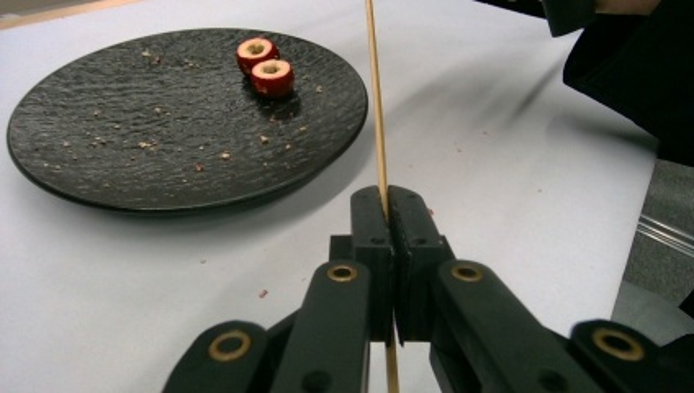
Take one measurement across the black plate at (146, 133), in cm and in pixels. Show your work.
Real size ≈ 19.8 cm
Edge pixels: (8, 142), (365, 98)
Size in the image = √((365 - 8)² + (142 - 98)²) = 360 px
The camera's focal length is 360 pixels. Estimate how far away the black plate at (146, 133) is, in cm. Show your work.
Distance from the camera = focal length · real size / size in the image = 360 · 19.8 / 360 = 19.8 cm
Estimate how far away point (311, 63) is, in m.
0.277
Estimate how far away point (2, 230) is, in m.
0.173
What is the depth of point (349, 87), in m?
0.248
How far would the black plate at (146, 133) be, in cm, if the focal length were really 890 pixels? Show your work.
Distance from the camera = focal length · real size / size in the image = 890 · 19.8 / 360 = 49.0 cm
